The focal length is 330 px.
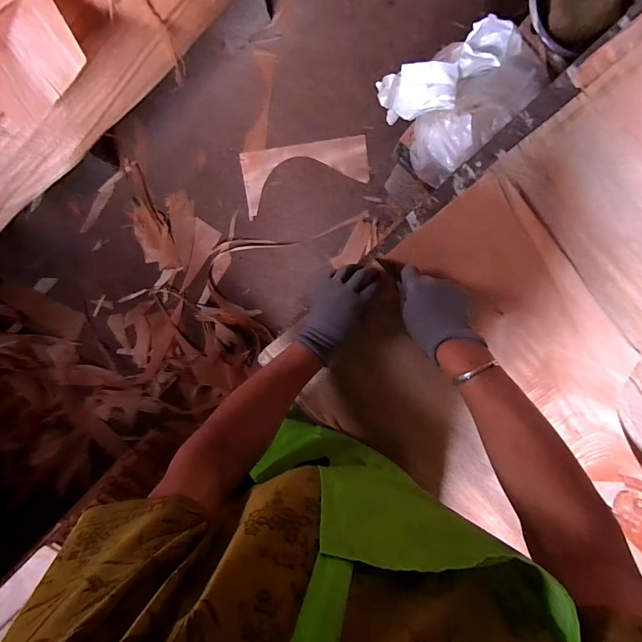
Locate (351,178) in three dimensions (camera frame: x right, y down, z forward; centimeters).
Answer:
(11.3, -52.6, 123.3)

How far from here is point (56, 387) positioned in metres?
1.318

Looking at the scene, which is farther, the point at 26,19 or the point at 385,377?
the point at 26,19

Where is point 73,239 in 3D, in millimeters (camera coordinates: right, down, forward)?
(-941, -311, 1273)

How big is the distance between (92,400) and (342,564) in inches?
56.98

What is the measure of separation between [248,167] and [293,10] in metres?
0.551

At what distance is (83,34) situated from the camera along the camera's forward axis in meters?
0.638

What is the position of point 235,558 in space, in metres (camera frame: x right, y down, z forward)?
(-0.055, 0.152, 0.214)

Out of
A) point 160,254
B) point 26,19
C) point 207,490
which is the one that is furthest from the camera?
point 160,254

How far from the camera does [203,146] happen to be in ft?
3.999

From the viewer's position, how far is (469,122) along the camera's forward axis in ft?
1.580

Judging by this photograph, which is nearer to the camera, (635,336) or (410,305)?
(410,305)

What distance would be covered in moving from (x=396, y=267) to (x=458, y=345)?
146mm

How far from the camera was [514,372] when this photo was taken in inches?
19.76

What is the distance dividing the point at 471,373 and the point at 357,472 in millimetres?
170

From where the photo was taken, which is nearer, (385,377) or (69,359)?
(385,377)

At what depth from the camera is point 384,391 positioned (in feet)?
1.699

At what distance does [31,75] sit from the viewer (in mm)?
623

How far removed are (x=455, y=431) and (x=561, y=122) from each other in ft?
1.534

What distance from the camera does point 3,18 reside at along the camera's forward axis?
588mm

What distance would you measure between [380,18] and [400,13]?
0.076 m

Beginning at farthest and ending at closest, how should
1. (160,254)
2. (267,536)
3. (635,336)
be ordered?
(160,254) > (635,336) > (267,536)

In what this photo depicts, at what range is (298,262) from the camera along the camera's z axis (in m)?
1.295
